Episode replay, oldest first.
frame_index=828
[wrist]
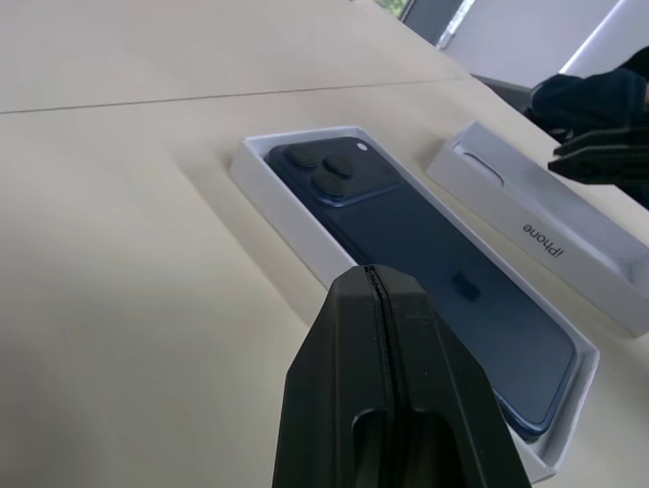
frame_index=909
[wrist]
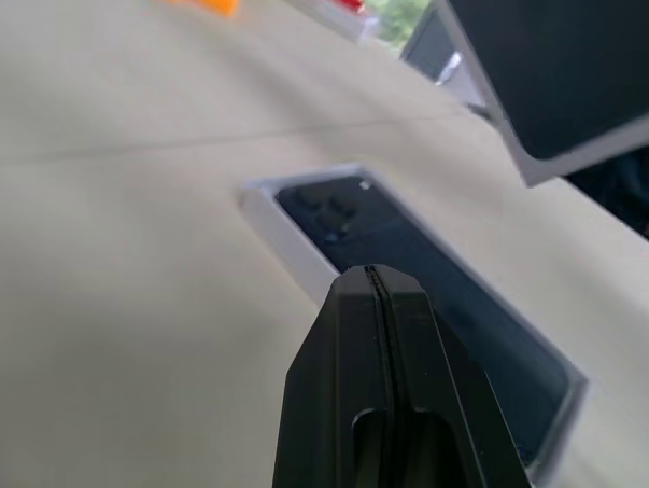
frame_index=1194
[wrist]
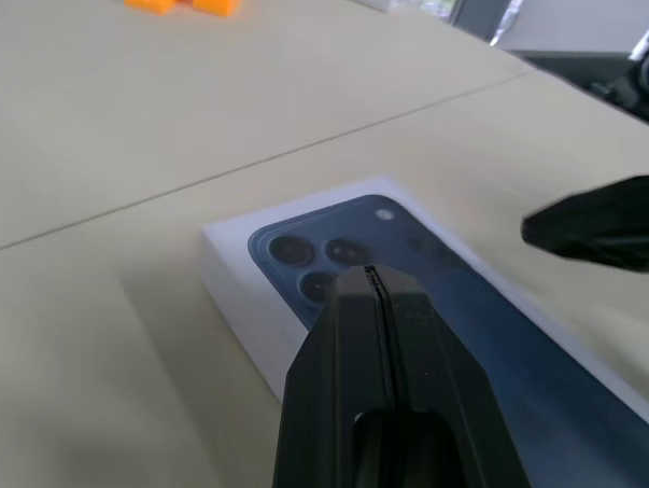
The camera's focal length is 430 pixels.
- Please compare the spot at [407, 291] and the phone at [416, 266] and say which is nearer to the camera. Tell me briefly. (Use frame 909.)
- It's the spot at [407, 291].
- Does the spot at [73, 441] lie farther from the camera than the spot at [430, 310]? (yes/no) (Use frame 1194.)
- Yes.
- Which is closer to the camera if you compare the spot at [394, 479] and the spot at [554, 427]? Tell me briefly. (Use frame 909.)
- It looks like the spot at [394, 479] is nearer.
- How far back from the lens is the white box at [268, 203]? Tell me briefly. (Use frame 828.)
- Estimated at 18.1cm.
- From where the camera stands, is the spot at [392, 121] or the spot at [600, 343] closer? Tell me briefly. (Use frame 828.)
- The spot at [600, 343] sits closer.
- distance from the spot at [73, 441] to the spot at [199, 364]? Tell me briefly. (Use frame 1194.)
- Roughly 3.8cm in a straight line.
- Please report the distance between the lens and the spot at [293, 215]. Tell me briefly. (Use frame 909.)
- That's 19.6cm.
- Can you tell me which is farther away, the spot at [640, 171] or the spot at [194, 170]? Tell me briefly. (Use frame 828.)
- The spot at [640, 171] is more distant.
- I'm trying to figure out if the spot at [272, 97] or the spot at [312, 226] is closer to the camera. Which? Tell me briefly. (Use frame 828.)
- The closer one is the spot at [312, 226].
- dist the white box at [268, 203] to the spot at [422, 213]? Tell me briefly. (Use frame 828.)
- Just about 8.2cm.
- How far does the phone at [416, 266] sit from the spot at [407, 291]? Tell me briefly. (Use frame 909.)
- Somewhere around 13.4cm.
